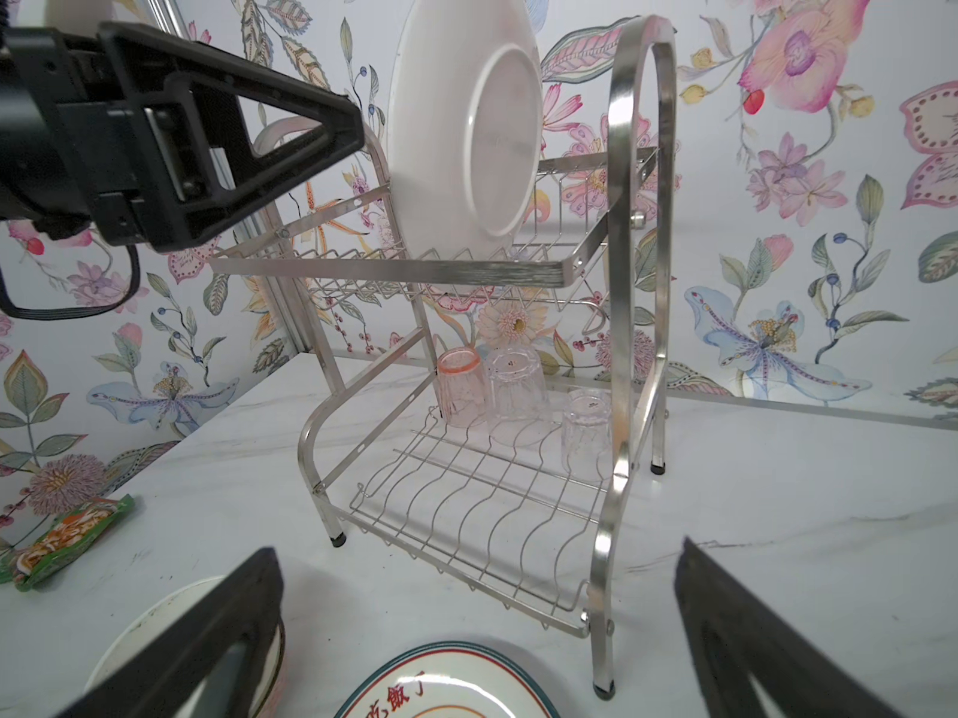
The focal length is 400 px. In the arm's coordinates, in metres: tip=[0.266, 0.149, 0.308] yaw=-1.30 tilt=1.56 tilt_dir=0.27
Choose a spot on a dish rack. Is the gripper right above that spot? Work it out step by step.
Dish rack: at (531, 547)
Where the gripper would land: below the picture
Offset right in the picture ≈ 0.014 m
Offset up in the picture ≈ 0.223 m
Picture right, in the arm's axes = (cos(yaw), sin(yaw)) = (cos(-1.30), sin(-1.30)) = (0.267, -0.964)
Picture up, in the arm's axes = (-sin(yaw), cos(yaw)) = (0.964, 0.267)
Move = offset right × picture right + offset up × picture up = 0.014 × (0.267, -0.964) + 0.223 × (0.964, 0.267) = (0.219, 0.046) m
Target = tip + move = (0.266, 0.149) + (0.219, 0.046) = (0.485, 0.195) m
Length of the move = √(0.219² + 0.046²) = 0.224 m
Lined up (within 0.02 m)? 0.224 ≥ 0.02, so no
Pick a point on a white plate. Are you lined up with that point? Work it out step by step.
White plate: at (451, 679)
Where the gripper would land: below the picture
Offset right in the picture ≈ -0.064 m
Offset up in the picture ≈ 0.109 m
Picture right, in the arm's axes = (cos(yaw), sin(yaw)) = (cos(-1.30), sin(-1.30)) = (0.267, -0.964)
Picture up, in the arm's axes = (-sin(yaw), cos(yaw)) = (0.964, 0.267)
Move = offset right × picture right + offset up × picture up = -0.064 × (0.267, -0.964) + 0.109 × (0.964, 0.267) = (0.088, 0.091) m
Target = tip + move = (0.266, 0.149) + (0.088, 0.091) = (0.354, 0.240) m
Length of the move = √(0.088² + 0.091²) = 0.127 m
Lined up (within 0.02 m)? 0.127 ≥ 0.02, so no
